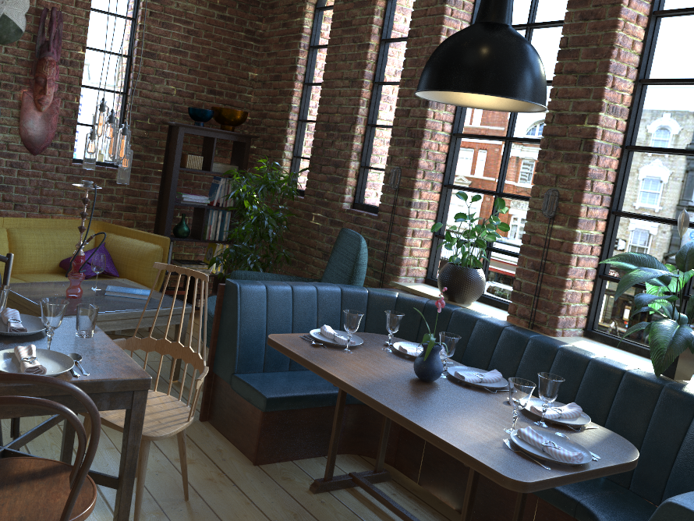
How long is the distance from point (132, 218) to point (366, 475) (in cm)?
337

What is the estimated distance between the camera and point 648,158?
3630 millimetres

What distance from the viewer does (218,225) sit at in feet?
19.6

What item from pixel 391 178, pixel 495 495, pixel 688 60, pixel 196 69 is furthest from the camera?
pixel 196 69

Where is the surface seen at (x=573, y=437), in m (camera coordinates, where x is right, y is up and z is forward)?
(0.84, -0.65, 2.68)

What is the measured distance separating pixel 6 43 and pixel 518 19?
3633 mm

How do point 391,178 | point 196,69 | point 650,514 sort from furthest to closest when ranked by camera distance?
point 196,69 → point 391,178 → point 650,514

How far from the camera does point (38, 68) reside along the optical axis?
4992 millimetres

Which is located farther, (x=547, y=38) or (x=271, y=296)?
(x=547, y=38)

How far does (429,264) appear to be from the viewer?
4.74m

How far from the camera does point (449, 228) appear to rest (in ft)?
14.2

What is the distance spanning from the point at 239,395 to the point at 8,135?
3.03 meters

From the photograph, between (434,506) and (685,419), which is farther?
(434,506)

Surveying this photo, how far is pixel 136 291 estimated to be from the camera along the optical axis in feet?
14.1

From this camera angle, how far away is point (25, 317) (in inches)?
104

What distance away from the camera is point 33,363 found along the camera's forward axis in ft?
6.97

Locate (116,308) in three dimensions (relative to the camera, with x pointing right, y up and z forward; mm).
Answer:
(-1344, -282, 3927)

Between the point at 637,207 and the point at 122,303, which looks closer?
the point at 637,207

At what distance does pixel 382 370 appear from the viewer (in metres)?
3.10

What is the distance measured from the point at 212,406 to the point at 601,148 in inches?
96.9

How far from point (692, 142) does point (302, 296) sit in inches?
82.7

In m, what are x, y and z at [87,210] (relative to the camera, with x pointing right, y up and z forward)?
(-2.16, 0.42, 5.55)

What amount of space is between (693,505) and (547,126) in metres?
2.33
